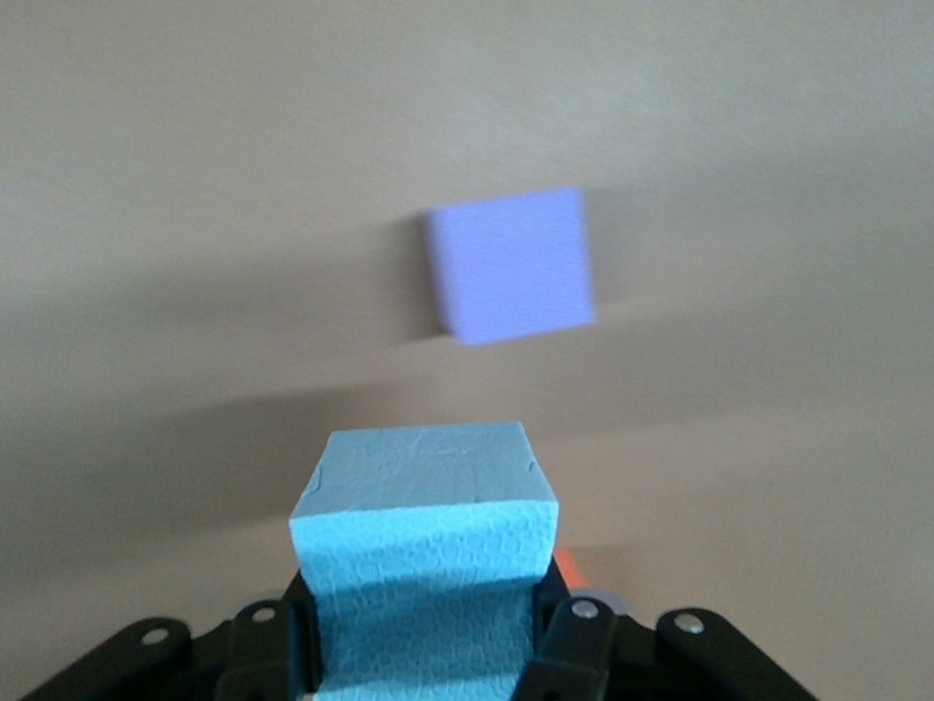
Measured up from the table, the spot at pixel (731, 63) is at 0.000 metres.
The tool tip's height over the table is 0.150 metres.
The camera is 0.294 metres above the table.
